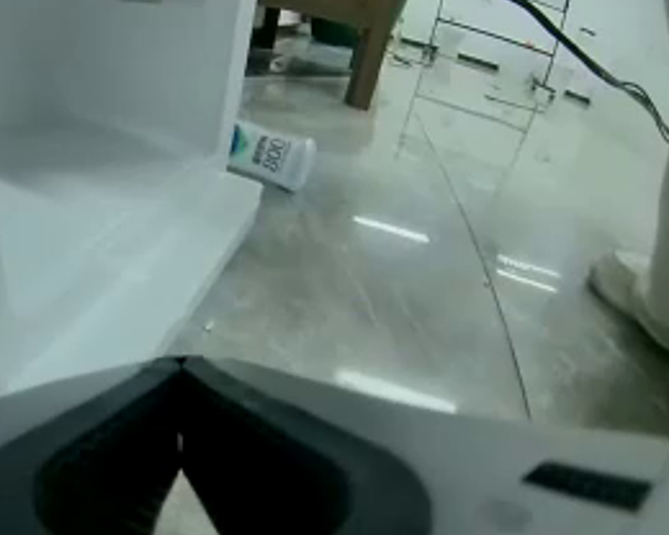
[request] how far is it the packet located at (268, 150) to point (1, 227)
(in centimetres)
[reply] approximately 32.0 cm
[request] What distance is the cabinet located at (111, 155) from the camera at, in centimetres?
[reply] approximately 25.1 cm
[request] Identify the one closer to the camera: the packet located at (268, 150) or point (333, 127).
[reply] the packet located at (268, 150)
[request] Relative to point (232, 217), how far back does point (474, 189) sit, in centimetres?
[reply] approximately 37.3 cm
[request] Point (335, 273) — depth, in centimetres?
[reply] approximately 37.0 cm
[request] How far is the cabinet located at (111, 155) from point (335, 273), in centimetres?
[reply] approximately 22.1 cm
